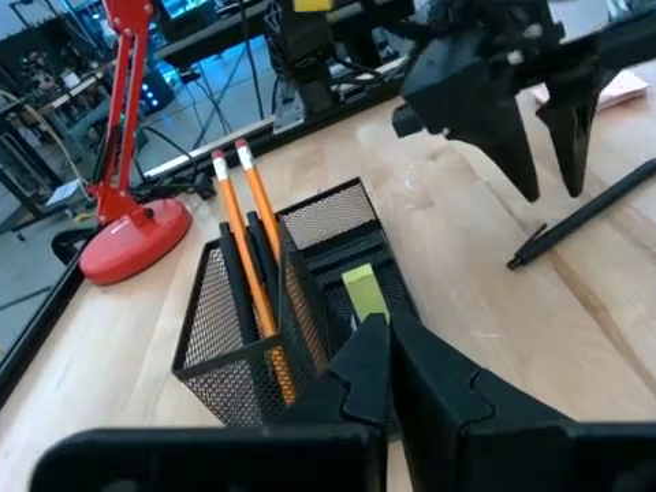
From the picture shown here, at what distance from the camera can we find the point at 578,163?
280 mm

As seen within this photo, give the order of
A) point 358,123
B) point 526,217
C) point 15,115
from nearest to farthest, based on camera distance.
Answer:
1. point 526,217
2. point 358,123
3. point 15,115

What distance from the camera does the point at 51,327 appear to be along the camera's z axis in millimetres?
500

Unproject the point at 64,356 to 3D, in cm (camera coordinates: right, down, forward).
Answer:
(-26.1, 10.9, 44.3)

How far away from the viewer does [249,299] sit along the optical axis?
240mm

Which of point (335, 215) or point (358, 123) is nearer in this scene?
point (335, 215)

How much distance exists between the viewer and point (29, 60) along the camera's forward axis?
3590 millimetres

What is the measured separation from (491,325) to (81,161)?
4.310 m

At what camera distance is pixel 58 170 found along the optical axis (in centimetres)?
387.5

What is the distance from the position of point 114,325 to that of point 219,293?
25.4cm

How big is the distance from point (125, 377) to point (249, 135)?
41.6 cm

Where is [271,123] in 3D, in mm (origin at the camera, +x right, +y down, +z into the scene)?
(-86, -187, 683)

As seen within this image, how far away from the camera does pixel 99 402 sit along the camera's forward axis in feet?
1.190

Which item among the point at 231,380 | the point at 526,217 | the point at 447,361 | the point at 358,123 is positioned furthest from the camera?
the point at 358,123

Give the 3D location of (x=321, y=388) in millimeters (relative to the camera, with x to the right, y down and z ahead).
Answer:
(-1, 22, 68)

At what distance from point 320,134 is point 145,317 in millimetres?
341

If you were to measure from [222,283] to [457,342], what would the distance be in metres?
0.143

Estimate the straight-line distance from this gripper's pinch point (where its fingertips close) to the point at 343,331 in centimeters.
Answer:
18.7

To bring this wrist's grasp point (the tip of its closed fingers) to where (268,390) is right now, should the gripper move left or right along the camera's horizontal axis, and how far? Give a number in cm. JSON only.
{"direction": "left", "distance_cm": 4.0}

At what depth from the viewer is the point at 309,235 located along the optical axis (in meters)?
0.384

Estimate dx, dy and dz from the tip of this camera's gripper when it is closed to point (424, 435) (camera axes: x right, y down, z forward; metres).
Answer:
(0.003, 0.012, -0.034)

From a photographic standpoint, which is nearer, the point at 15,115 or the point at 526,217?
the point at 526,217

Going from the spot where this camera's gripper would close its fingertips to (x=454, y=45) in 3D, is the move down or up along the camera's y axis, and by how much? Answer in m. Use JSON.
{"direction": "up", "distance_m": 0.127}

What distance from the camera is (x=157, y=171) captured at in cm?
77.9

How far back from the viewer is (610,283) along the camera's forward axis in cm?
24.9

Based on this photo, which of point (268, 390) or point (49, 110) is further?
point (49, 110)

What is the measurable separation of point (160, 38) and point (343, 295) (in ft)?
3.585
